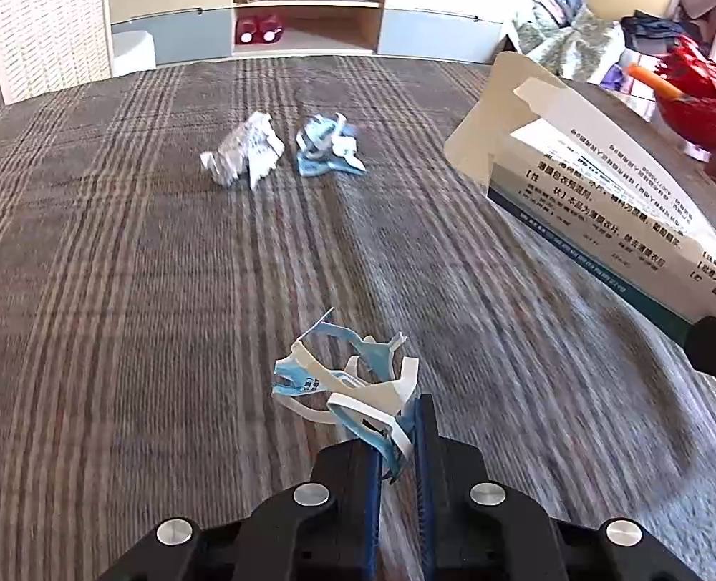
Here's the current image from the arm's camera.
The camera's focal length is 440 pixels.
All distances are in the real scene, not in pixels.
A straight line from point 422,217 to point 384,230 would be 3cm long.
The camera sees point 346,396 at a depth of 11cm.
As the crow flies, point 288,534 to point 671,286 is 12cm.
The range from the camera to point 663,416 is 19cm.
